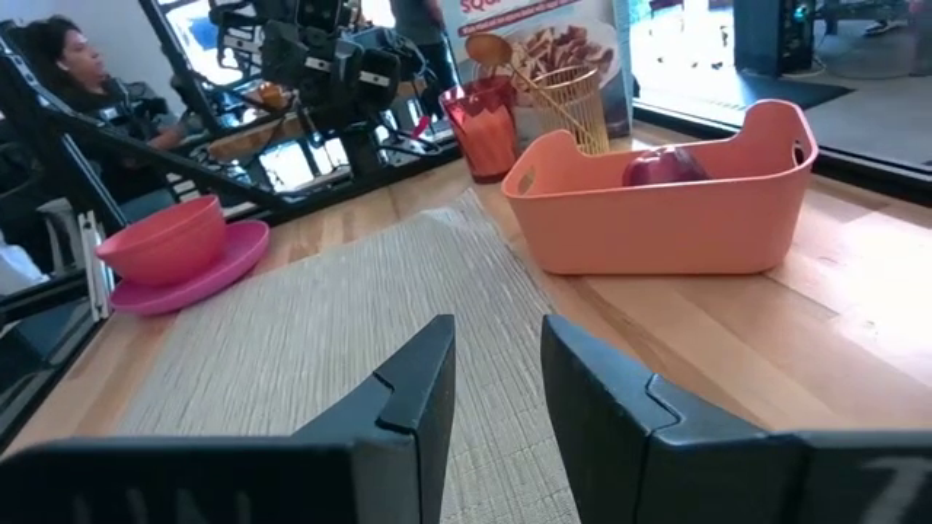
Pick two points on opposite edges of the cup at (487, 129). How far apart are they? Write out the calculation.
Actual span ≈ 7.2 cm
Edge pixels: (457, 141), (513, 120)
Apparent span = √((513 − 457)² + (141 − 120)²) = 60 px
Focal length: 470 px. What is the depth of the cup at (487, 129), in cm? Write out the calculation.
Depth = focal length × actual span ÷ apparent span = 470 × 7.2 ÷ 60 = 56.4 cm
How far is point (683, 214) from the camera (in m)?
0.297
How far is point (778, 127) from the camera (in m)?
0.350
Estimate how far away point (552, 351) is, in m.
0.095
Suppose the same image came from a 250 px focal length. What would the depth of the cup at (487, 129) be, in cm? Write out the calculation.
Depth = focal length × actual span ÷ apparent span = 250 × 7.2 ÷ 60 = 30.0 cm
